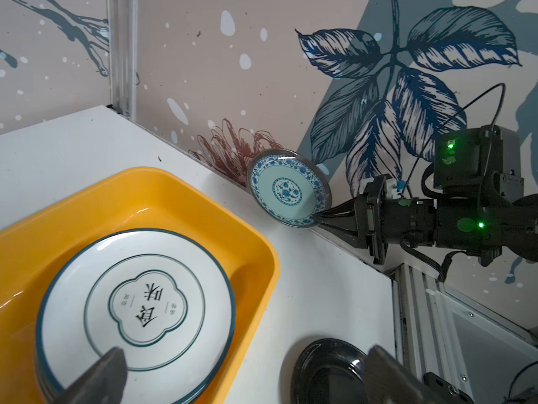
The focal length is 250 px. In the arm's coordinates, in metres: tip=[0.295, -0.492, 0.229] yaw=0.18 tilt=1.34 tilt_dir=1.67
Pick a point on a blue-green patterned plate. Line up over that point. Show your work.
Blue-green patterned plate: at (288, 185)
Where the gripper would land: below the image
Gap right in the image ~ 0.118 m
Gap up in the image ~ 0.318 m
Image right, in the arm's axes = (cos(yaw), sin(yaw)) = (cos(0.18), sin(0.18)) = (0.984, 0.179)
Image up, in the arm's axes = (-sin(yaw), cos(yaw)) = (-0.179, 0.984)
Move = gap right * image right + gap up * image up = 0.118 * (0.984, 0.179) + 0.318 * (-0.179, 0.984) = (0.059, 0.334) m
Goal = tip + move = (0.295, -0.492) + (0.059, 0.334) = (0.354, -0.158) m
Distance to move = sqrt(0.059**2 + 0.334**2) = 0.339 m
Lined up before moving (within 0.02 m)? 0.339 >= 0.02, so no
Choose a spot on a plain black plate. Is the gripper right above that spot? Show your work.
Plain black plate: at (328, 397)
Where the gripper would land: below the image
Gap right in the image ~ 0.170 m
Gap up in the image ~ 0.052 m
Image right, in the arm's axes = (cos(yaw), sin(yaw)) = (cos(0.18), sin(0.18)) = (0.984, 0.179)
Image up, in the arm's axes = (-sin(yaw), cos(yaw)) = (-0.179, 0.984)
Move = gap right * image right + gap up * image up = 0.170 * (0.984, 0.179) + 0.052 * (-0.179, 0.984) = (0.158, 0.082) m
Goal = tip + move = (0.295, -0.492) + (0.158, 0.082) = (0.453, -0.410) m
Distance to move = sqrt(0.158**2 + 0.082**2) = 0.178 m
Lined up (within 0.02 m)? 0.178 >= 0.02, so no
